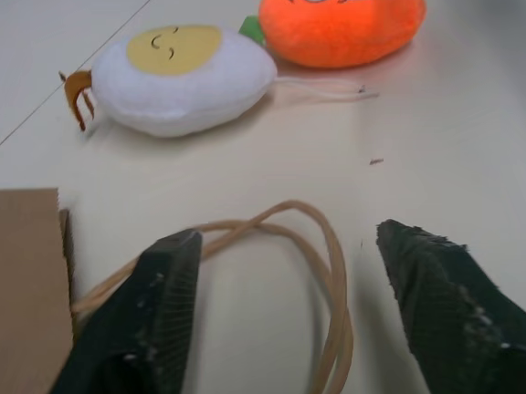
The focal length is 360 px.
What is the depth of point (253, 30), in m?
0.208
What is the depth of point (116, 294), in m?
0.068
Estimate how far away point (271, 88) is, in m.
0.211
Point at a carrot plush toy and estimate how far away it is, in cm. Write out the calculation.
Location: (318, 28)
Opposite edges: (261, 29), (417, 29)
Size in pixels = 417 - 261 = 156 px
Physical size ~ 8.9 cm
Distance from the camera = focal length * physical size / size in pixels = 360 * 8.9 / 156 = 20.5 cm
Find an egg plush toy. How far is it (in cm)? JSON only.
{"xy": [170, 81], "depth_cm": 16.3}
